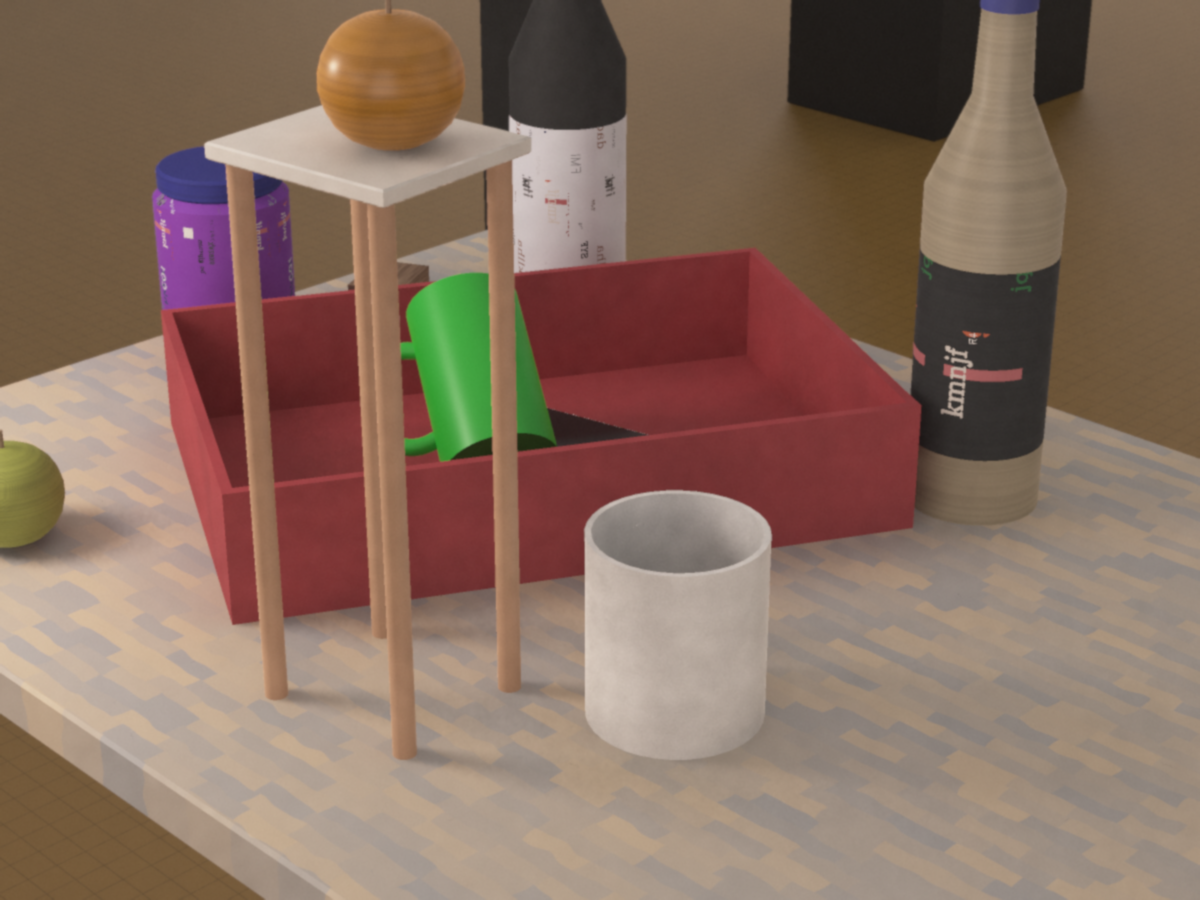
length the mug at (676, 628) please 12.9 cm
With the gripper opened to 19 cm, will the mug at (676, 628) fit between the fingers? yes
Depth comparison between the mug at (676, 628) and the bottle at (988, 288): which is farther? the bottle
